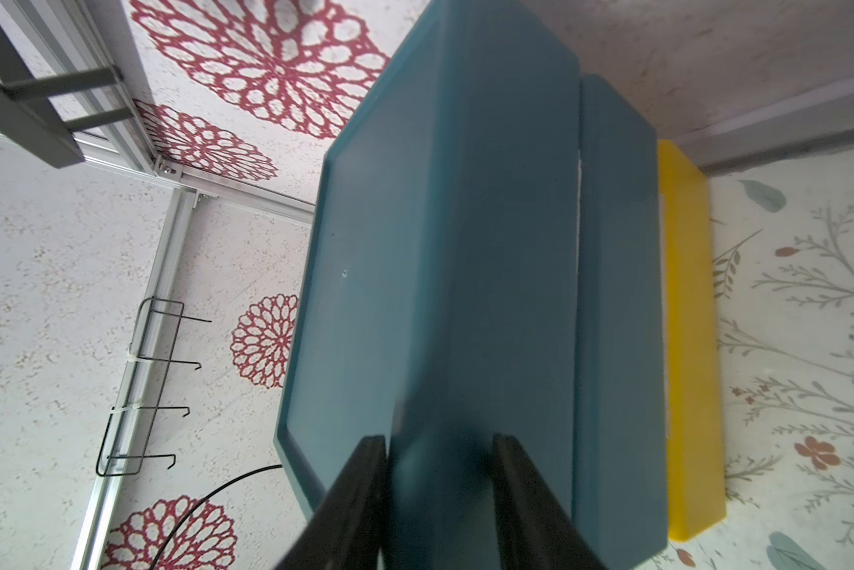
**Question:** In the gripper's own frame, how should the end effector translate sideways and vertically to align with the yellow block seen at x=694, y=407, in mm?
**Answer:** right: 138, then down: 54

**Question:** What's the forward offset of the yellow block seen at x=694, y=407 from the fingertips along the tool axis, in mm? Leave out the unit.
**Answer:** 67

